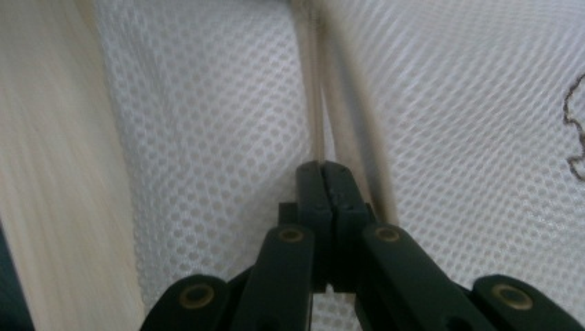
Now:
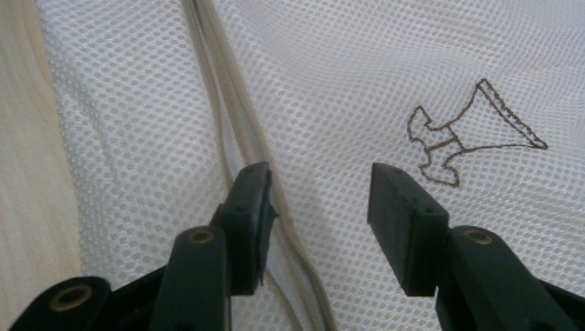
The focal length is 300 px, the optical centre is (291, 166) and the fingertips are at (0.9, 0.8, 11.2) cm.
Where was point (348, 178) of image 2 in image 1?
[474, 170]
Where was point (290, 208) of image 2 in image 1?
[397, 209]
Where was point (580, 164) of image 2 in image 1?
out of view
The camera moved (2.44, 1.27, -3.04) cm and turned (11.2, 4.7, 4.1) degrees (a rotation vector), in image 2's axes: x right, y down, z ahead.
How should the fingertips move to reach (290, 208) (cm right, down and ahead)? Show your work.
Same point in image 1: (397, 209)
Lens distortion: small
Corrected for the turn = (397, 209) rotated by (-11.2, -4.7, -4.1) degrees = (379, 262)
Parallax in x = 379 - 290 = 89 px
Pixels from centre = 379 - 291 = 88 px
Depth = (focal length * move right - pixels from centre * move ahead) / parallax = (300 * 2.44 - 88 * (-3.04)) / 89 = (732 - (-267.52)) / 89 = 999.52 / 89 = 11.2 cm
Right of the camera = (x - centre x) * depth / focal length = (290 - 291) * 11.2 / 300 = 0.0 cm
Down from the camera = (y - centre y) * depth / focal length = (208 - 166) * 11.2 / 300 = 1.6 cm
Offset = (right, down, depth) - fingertips = (0.0, 1.6, 11.2) - (0.9, 0.8, 11.2) = (-0.9, 0.8, 0.0) cm
If I closed now, would that point be between the fingertips? yes
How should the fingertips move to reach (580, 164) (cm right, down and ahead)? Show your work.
Same point in image 1: out of view, so can't triangulate
Depth by eye: about 16.3 cm
Right of the camera = (x - centre x) * depth / focal length = (580 - 291) * 16.3 / 300 = 15.7 cm
Down from the camera = (y - centre y) * depth / focal length = (164 - 166) * 16.3 / 300 = -0.1 cm
Offset = (right, down, depth) - fingertips = (15.7, -0.1, 16.3) - (0.9, 0.8, 11.2) = (14.8, -0.9, 5.1) cm
If I closed now, would that point be between the fingertips? no
